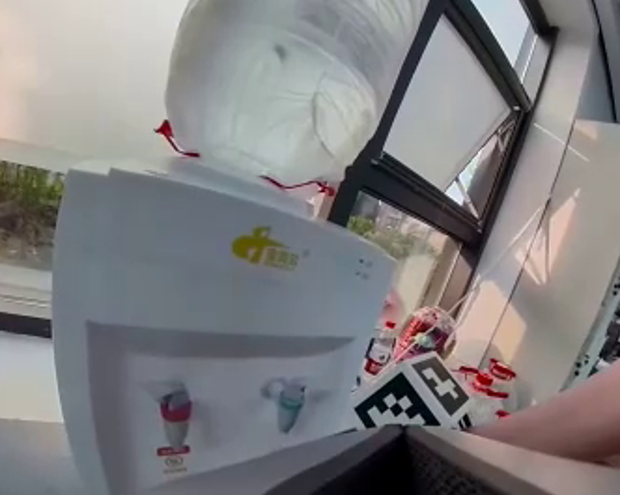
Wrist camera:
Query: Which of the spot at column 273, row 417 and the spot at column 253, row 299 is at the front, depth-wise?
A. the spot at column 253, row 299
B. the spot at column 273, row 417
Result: A. the spot at column 253, row 299
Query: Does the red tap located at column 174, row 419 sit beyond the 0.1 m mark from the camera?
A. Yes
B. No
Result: A. Yes
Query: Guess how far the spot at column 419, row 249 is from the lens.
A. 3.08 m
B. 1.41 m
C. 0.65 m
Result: B. 1.41 m
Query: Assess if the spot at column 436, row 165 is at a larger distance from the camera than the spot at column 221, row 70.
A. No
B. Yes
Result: B. Yes
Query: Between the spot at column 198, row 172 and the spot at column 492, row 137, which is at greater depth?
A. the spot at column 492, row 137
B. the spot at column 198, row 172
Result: A. the spot at column 492, row 137
